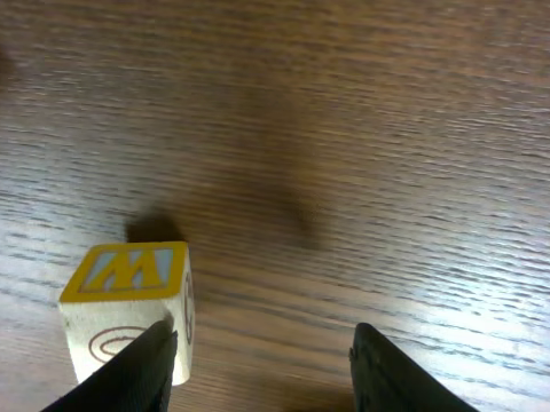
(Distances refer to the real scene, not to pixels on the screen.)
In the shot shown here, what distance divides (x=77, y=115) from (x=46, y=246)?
0.050 metres

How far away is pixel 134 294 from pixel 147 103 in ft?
0.170

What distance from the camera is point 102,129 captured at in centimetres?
10.6

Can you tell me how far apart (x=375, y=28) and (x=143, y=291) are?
87mm

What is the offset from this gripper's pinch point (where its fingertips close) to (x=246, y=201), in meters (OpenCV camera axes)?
(-0.005, -0.036, 0.015)

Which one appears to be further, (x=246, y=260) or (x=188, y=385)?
(x=188, y=385)

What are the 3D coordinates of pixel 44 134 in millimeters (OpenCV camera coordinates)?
(-70, -22, 109)

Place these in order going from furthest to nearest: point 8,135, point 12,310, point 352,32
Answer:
1. point 12,310
2. point 8,135
3. point 352,32

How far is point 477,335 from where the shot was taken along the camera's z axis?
0.388 ft

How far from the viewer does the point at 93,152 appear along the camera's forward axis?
0.109 metres

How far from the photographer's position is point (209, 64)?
95 mm

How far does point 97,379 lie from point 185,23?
8.2cm

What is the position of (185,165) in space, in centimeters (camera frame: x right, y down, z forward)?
(-2.6, -1.2, 10.7)

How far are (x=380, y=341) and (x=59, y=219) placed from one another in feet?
0.344

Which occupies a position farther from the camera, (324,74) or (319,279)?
(319,279)

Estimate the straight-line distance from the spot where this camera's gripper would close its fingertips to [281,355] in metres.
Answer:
0.041

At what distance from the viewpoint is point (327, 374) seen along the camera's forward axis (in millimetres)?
132

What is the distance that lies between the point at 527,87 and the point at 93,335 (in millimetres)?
125

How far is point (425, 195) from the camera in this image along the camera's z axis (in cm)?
10.3

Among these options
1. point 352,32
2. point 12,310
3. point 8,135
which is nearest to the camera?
point 352,32

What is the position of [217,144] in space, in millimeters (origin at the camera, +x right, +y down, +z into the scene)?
(-16, -17, 104)

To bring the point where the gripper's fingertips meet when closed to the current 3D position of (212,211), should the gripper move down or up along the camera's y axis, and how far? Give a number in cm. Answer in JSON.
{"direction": "up", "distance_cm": 3.3}

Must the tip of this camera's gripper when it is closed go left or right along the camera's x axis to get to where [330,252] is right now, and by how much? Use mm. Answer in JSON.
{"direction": "right", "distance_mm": 20}

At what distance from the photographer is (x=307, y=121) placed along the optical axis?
9.8 centimetres

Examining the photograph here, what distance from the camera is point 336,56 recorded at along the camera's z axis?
0.091 m

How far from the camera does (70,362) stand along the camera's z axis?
0.482ft
